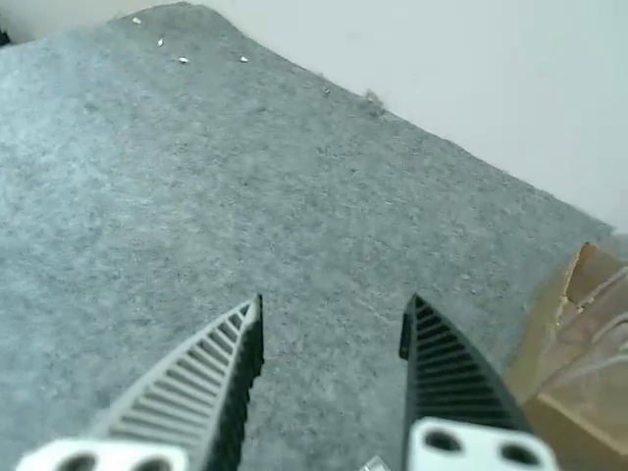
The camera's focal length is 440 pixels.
Between the box at pixel (579, 335) and the surface at (470, 56), which is at greater depth? Format: JSON
Answer:
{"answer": "surface at (470, 56)"}
Let me know the depth of the surface at (372, 304). (Unit: inches) Format: JSON
Answer:
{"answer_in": 11.4}
How far does the camera sit from the surface at (398, 224), in inches? Format: JSON
Answer:
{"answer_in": 13.7}
I want to know how far the surface at (302, 173) is from the camera. (Unit: inches) Format: JSON
Answer:
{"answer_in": 14.4}
Along the viewing direction, how far away is the surface at (503, 188), in inches? Format: JSON
Answer:
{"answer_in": 16.0}
Which one's further back, the surface at (25, 383) or the surface at (440, 371)? Format: JSON
Answer:
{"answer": "surface at (25, 383)"}
how far apart the surface at (302, 173) and the box at pixel (579, 335)
(Unit: inches) Format: JSON
Answer:
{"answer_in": 9.2}
